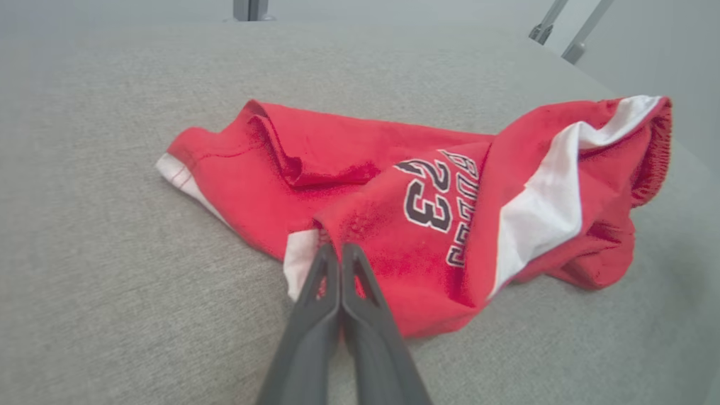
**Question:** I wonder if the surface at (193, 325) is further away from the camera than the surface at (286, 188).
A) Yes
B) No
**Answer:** B

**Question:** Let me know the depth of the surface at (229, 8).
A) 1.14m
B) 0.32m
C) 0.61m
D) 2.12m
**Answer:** C

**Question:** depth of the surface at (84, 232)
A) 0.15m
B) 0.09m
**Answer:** A

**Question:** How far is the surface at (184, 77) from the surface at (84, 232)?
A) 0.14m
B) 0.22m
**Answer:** A

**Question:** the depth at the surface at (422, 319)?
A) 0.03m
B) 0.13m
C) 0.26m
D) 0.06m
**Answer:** B

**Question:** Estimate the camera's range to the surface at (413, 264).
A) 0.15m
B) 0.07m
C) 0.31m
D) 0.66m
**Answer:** A

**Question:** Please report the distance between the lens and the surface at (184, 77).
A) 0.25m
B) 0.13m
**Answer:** A

